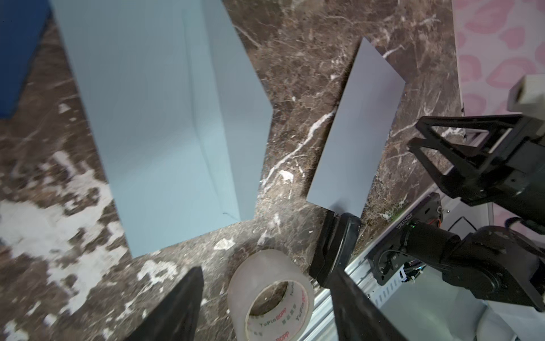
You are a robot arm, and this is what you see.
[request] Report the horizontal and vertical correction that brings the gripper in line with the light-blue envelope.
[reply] left by 10.5 centimetres / up by 4.8 centimetres
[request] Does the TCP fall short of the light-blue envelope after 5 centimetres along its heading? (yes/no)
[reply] yes
